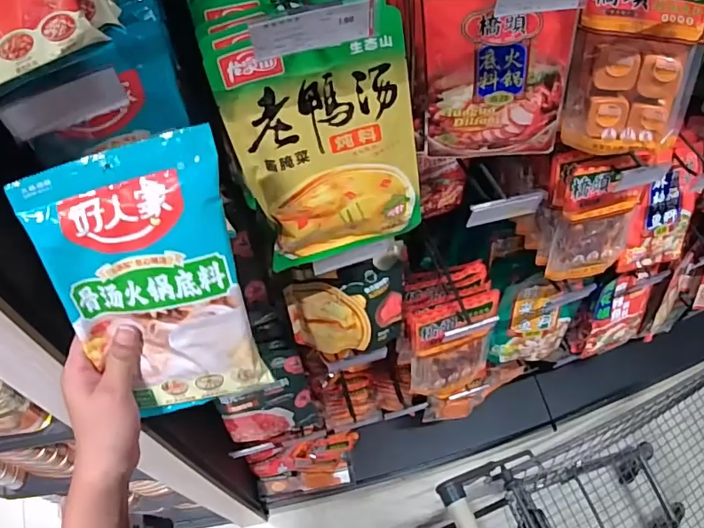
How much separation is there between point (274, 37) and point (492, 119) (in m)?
0.317

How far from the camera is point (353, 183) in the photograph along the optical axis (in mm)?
551

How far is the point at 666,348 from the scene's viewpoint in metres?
1.647

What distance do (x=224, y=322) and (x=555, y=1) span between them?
40.3 centimetres

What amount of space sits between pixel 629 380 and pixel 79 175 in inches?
69.33

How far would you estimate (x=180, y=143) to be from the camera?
0.381 meters

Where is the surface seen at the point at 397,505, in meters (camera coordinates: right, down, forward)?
(0.158, 0.736, 1.561)

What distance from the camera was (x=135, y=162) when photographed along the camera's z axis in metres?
0.373

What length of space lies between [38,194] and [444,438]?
138.9 centimetres

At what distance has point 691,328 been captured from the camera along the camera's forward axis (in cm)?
163.8

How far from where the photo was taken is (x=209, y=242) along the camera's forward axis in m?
0.403

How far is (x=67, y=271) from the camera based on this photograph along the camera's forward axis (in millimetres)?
389

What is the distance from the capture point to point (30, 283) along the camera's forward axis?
461mm

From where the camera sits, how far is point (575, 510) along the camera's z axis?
1.114m

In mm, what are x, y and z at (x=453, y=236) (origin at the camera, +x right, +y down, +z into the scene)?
(225, -61, 1184)

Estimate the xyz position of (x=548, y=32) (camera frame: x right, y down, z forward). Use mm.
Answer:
(214, -241, 512)
